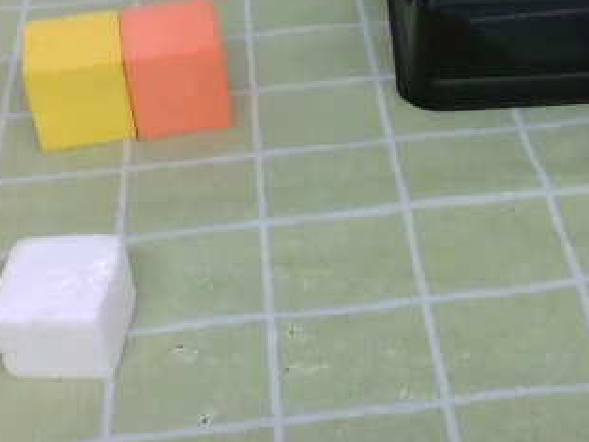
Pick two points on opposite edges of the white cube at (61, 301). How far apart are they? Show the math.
Physical size ≈ 4.5 cm
Edge pixels: (61, 237), (61, 378)
Apparent size = 378 - 237 = 141 px
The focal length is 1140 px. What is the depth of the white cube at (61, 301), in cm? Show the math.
Distance from the camera = focal length · physical size / apparent size = 1140 · 4.5 / 141 = 36.4 cm
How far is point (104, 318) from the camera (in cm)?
34.4
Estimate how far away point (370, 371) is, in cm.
34.6
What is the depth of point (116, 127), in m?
0.443
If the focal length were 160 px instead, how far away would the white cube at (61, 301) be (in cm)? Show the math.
Distance from the camera = focal length · physical size / apparent size = 160 · 4.5 / 141 = 5.1 cm
